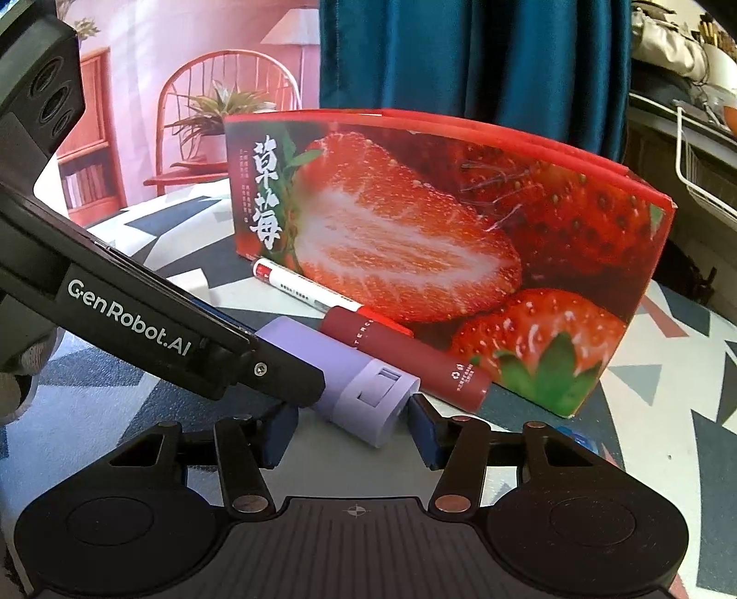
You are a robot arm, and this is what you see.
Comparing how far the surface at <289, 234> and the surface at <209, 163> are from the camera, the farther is the surface at <209, 163>.
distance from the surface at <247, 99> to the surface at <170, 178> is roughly 0.304m
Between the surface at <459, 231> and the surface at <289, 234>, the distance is 0.128m.
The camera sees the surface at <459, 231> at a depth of 0.155m.
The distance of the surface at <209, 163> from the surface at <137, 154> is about 0.216m.
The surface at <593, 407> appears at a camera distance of 0.166m.
